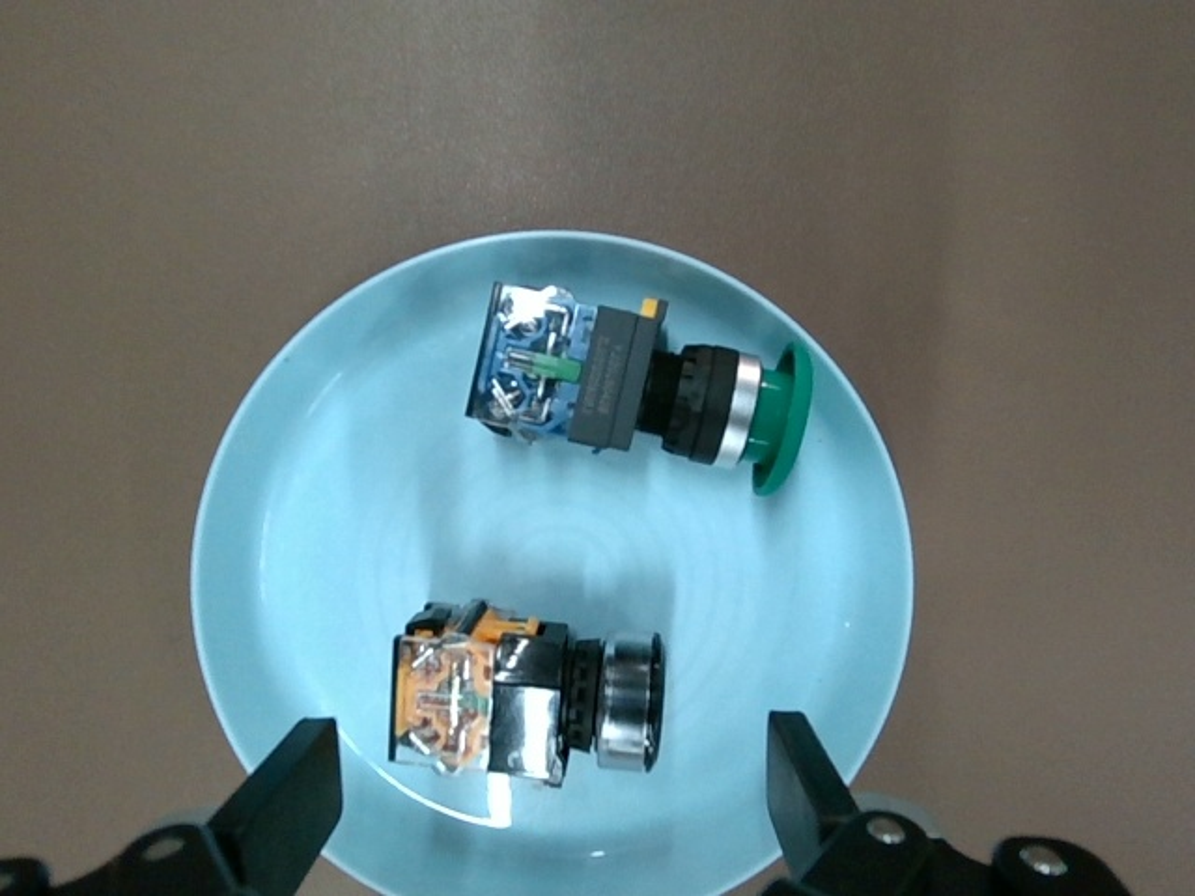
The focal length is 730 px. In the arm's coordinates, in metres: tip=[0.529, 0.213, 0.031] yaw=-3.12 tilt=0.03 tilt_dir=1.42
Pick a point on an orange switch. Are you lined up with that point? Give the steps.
Orange switch: pixel (523, 700)
Where the gripper would land: (561, 706)
Offset right in the image ≈ -0.009 m
Offset up in the image ≈ 0.001 m
Image right, in the arm's axes = (cos(yaw), sin(yaw)) = (cos(-3.12), sin(-3.12)) = (-1.000, -0.022)
Image up, in the arm's axes = (-sin(yaw), cos(yaw)) = (0.022, -1.000)
Move = offset right * image right + offset up * image up = -0.009 * (-1.000, -0.022) + 0.001 * (0.022, -1.000) = (0.009, -0.001) m
Target = tip + move = (0.529, 0.213) + (0.009, -0.001) = (0.538, 0.212) m
Distance to move = sqrt(0.009^2 + (-0.001)^2) = 0.009 m
Lined up (within 0.02 m)? 0.009 < 0.02, so yes
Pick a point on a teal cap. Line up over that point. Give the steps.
Teal cap: pixel (783, 419)
Where the gripper would land: (561, 706)
Offset right in the image ≈ 0.053 m
Offset up in the image ≈ 0.069 m
Image right, in the arm's axes = (cos(yaw), sin(yaw)) = (cos(-3.12), sin(-3.12)) = (-1.000, -0.022)
Image up, in the arm's axes = (-sin(yaw), cos(yaw)) = (0.022, -1.000)
Move = offset right * image right + offset up * image up = 0.053 * (-1.000, -0.022) + 0.069 * (0.022, -1.000) = (-0.051, -0.070) m
Target = tip + move = (0.529, 0.213) + (-0.051, -0.070) = (0.478, 0.143) m
Distance to move = sqrt((-0.051)^2 + (-0.070)^2) = 0.087 m
Lined up to begin with (within 0.02 m)? 0.087 >= 0.02, so no
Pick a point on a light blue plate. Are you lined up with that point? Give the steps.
Light blue plate: pixel (262, 486)
Where the gripper would land: (561, 706)
Offset right in the image ≈ -0.080 m
Offset up in the image ≈ 0.052 m
Image right, in the arm's axes = (cos(yaw), sin(yaw)) = (cos(-3.12), sin(-3.12)) = (-1.000, -0.022)
Image up, in the arm's axes = (-sin(yaw), cos(yaw)) = (0.022, -1.000)
Move = offset right * image right + offset up * image up = -0.080 * (-1.000, -0.022) + 0.052 * (0.022, -1.000) = (0.081, -0.050) m
Target = tip + move = (0.529, 0.213) + (0.081, -0.050) = (0.610, 0.163) m
Distance to move = sqrt(0.081^2 + (-0.050)^2) = 0.095 m
Lined up (within 0.02 m)? 0.095 >= 0.02, so no
